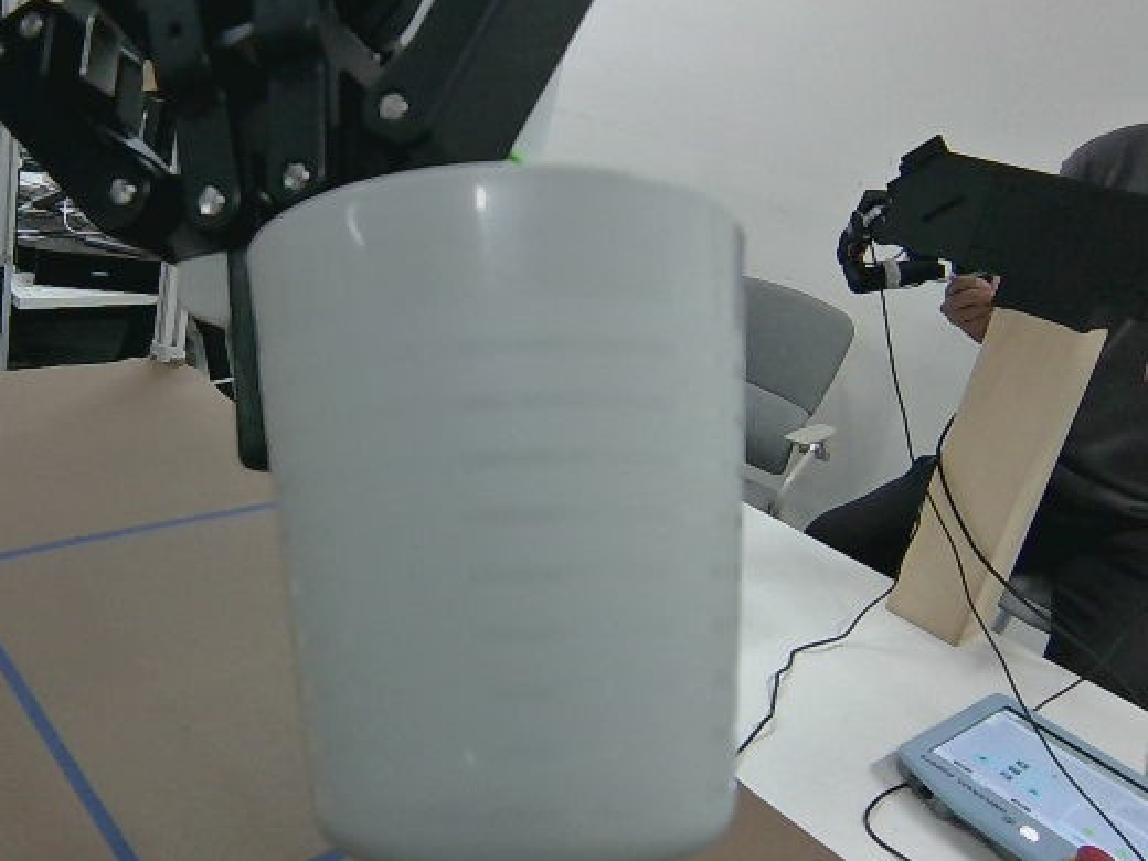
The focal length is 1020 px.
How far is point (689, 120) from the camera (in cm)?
293.5
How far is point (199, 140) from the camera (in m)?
0.188
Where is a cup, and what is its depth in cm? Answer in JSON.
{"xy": [502, 352], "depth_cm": 12.4}
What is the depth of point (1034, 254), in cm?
112.8
